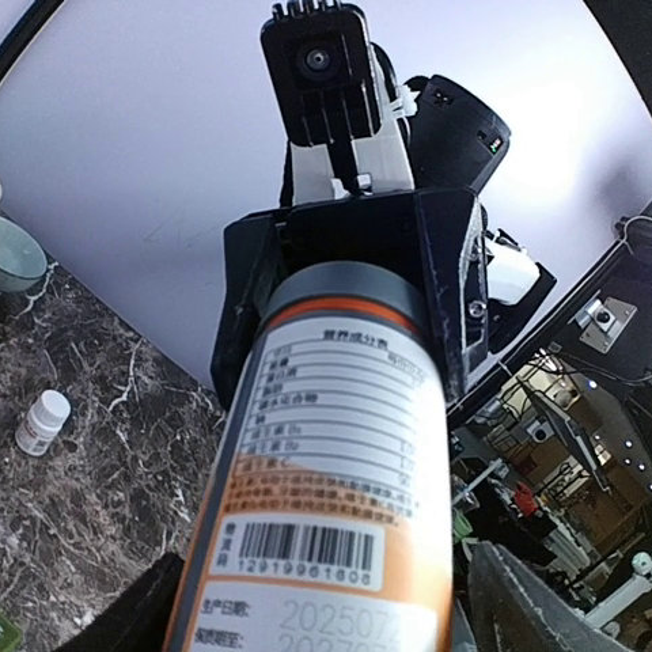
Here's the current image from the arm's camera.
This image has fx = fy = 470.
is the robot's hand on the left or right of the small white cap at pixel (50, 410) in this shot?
Right.
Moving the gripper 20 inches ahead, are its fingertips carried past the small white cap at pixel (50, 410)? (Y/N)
Y.
